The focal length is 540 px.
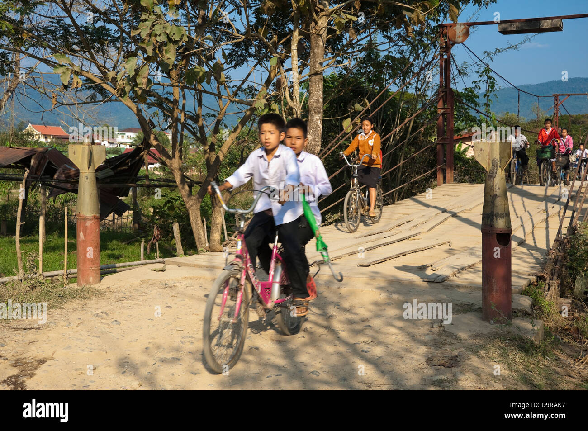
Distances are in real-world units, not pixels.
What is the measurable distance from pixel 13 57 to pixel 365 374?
1283cm

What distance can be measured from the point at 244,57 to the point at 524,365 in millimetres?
9516

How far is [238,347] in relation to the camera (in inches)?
150

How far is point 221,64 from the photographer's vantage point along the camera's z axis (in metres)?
7.87

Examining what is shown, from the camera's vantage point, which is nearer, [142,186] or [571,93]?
[142,186]

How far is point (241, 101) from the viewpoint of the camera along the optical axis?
8.88 meters

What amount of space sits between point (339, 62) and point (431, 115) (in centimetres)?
396

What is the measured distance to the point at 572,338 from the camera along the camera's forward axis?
15.2 feet

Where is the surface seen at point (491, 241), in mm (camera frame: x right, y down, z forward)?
(1583, 206, 4281)

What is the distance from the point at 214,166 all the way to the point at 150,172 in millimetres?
19477

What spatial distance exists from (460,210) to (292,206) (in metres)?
5.87

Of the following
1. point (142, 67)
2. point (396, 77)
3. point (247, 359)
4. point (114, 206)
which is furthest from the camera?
point (114, 206)

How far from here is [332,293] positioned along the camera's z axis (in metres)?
5.44

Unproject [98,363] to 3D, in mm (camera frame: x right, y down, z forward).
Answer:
(-1376, 1040, 3764)

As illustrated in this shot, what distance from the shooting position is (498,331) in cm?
409

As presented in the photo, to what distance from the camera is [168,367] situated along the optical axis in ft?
12.3

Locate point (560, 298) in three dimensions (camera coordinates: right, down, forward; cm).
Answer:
(263, 82, 529)

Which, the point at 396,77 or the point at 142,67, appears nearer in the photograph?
the point at 142,67

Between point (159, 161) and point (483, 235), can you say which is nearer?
point (483, 235)

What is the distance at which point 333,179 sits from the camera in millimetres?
15023

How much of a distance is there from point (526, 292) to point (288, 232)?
2.46 m

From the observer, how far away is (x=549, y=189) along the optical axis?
35.2 ft
